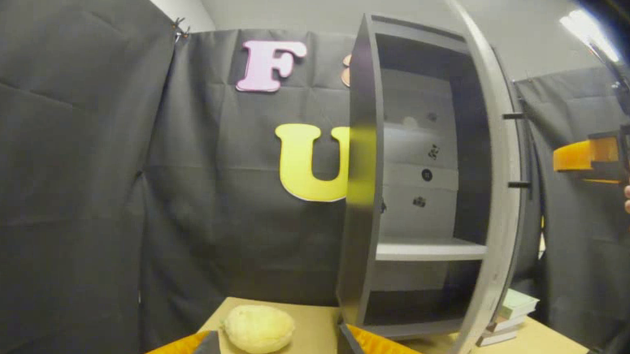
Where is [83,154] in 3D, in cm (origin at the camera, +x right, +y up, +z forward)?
(-67.5, 10.2, 54.1)

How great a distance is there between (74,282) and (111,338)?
27.2 centimetres

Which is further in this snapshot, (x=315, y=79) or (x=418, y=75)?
(x=315, y=79)

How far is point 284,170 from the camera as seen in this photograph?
896 mm

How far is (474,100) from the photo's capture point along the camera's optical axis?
66.9 cm

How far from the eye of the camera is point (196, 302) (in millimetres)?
805

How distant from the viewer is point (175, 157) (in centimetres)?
86.3

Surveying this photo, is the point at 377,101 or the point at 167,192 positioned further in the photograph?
the point at 167,192

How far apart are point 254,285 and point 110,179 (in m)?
0.66

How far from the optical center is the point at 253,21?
216.3 centimetres

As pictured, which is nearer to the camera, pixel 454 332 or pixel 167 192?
pixel 454 332

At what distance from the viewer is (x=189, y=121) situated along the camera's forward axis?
900mm

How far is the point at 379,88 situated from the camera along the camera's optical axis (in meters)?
0.51

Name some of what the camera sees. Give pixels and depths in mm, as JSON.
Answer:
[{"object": "cabinet", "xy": [402, 175], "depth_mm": 775}]

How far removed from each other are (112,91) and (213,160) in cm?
48.7

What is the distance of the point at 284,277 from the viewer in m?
0.85

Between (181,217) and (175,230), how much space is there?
0.06 m

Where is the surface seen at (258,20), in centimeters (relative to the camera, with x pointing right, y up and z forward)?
(-48.8, 183.1, 215.6)
